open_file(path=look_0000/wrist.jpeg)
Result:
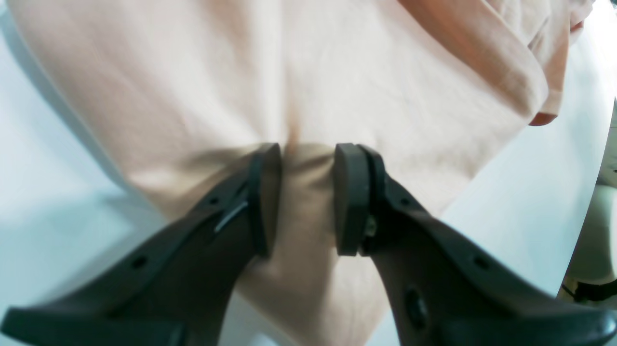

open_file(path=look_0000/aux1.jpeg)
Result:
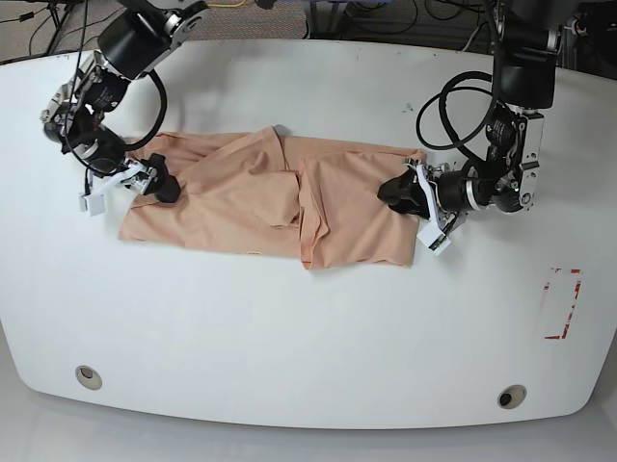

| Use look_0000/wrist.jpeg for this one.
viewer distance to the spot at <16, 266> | 7.8 cm. |
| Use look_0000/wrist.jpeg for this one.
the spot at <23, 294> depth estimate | 7.8 cm. |
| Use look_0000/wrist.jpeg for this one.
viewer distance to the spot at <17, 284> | 7.8 cm. |
